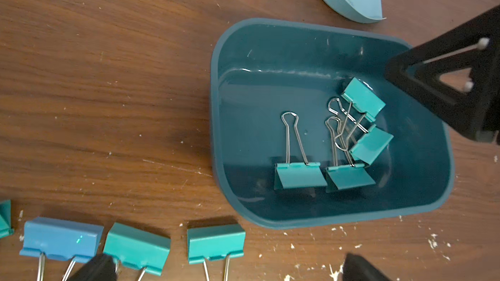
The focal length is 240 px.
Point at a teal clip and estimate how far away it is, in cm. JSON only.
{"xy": [295, 175], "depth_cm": 24.9}
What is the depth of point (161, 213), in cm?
22.0
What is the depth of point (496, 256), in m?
0.331
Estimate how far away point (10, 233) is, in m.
0.185
